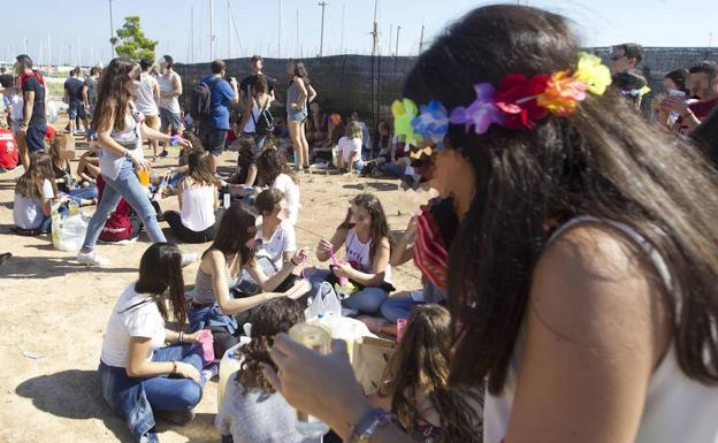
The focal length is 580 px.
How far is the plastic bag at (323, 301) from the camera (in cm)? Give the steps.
Opposite edges: (323, 281), (323, 317)
Actual span ≈ 21.3 cm
Span in the image = 317 - 281 = 36 px
Depth = focal length · actual span / span in the image = 580 · 21.3 / 36 = 343.2 cm
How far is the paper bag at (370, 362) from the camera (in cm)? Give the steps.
Opposite edges: (372, 337), (372, 395)
Actual span ≈ 30.3 cm
Span in the image = 395 - 337 = 58 px
Depth = focal length · actual span / span in the image = 580 · 30.3 / 58 = 303.0 cm
